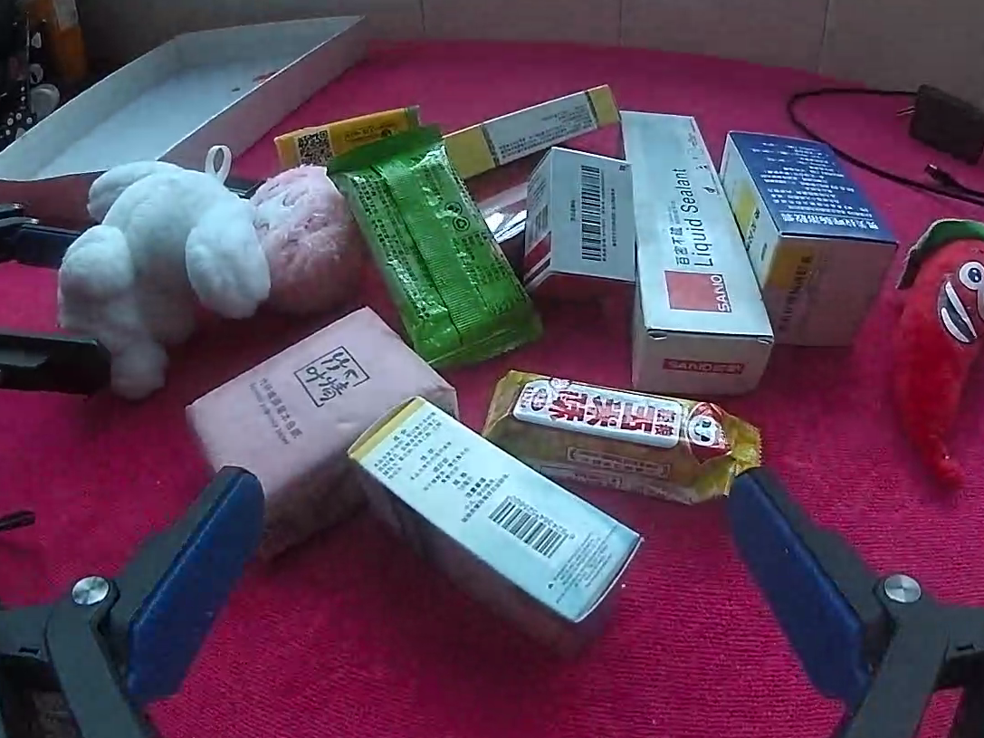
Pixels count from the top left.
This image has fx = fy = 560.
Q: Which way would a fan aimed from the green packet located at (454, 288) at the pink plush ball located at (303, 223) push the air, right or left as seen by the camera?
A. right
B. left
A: B
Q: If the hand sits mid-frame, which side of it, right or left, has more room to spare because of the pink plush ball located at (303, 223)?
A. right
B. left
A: A
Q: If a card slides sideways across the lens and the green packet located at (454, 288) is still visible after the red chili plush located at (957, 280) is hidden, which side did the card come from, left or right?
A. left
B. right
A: B
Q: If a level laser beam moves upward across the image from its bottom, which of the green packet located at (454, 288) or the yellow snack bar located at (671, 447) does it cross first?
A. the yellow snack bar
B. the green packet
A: A
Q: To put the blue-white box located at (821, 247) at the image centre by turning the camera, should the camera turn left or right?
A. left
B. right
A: B
